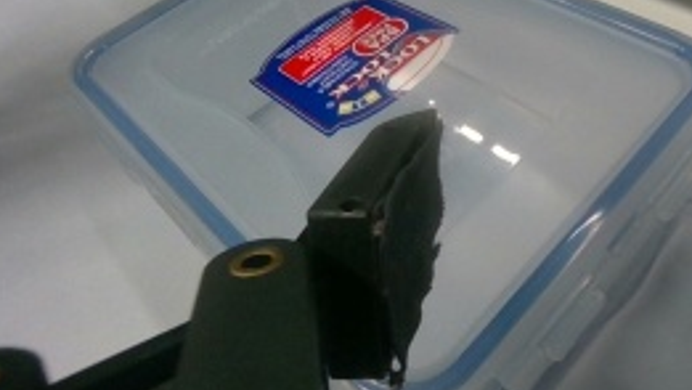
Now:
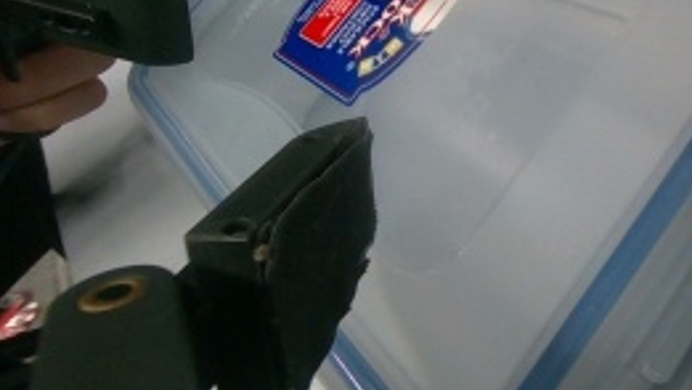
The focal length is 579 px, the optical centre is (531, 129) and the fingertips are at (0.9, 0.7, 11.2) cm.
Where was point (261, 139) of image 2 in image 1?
[236, 151]
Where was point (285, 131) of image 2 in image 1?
[264, 148]
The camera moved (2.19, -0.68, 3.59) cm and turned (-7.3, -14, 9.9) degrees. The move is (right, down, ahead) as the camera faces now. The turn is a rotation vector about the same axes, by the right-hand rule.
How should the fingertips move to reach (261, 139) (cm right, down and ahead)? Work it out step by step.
In image 1: (236, 151)
Lens distortion: small
Corrected for the turn = (236, 151) rotated by (7.3, 14, -9.9) degrees = (398, 113)
Parallax in x = 398 - 261 = 137 px
Pixels from centre = 398 - 531 = -133 px
Depth = (focal length × move right - pixels from centre × move ahead) / parallax = (579 × 2.19 - (-133) × 3.59) / 137 = (1268.01 - (-477.47)) / 137 = 1745.48 / 137 = 12.7 cm
Right of the camera = (x - centre x) × depth / focal length = (261 - 531) × 12.7 / 579 = -5.9 cm
Down from the camera = (y - centre y) × depth / focal length = (139 - 129) × 12.7 / 579 = 0.2 cm
Offset = (right, down, depth) - fingertips = (-5.9, 0.2, 12.7) - (0.9, 0.7, 11.2) = (-6.8, -0.5, 1.5) cm
Would the fingertips close on that exact spot? no
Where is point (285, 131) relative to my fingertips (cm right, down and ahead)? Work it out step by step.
In image 1: (264, 148)
Lens distortion: small
Corrected for the turn = (264, 148) rotated by (7.3, 14, -9.9) degrees = (421, 106)
Parallax in x = 421 - 285 = 136 px
Pixels from centre = 421 - 531 = -110 px
Depth = (focal length × move right - pixels from centre × move ahead) / parallax = (579 × 2.19 - (-110) × 3.59) / 136 = (1268.01 - (-394.9)) / 136 = 1662.91 / 136 = 12.2 cm
Right of the camera = (x - centre x) × depth / focal length = (285 - 531) × 12.2 / 579 = -5.2 cm
Down from the camera = (y - centre y) × depth / focal length = (131 - 129) × 12.2 / 579 = 0.0 cm
Offset = (right, down, depth) - fingertips = (-5.2, 0.0, 12.2) - (0.9, 0.7, 11.2) = (-6.1, -0.7, 1.0) cm
Would the fingertips close on that exact spot? no
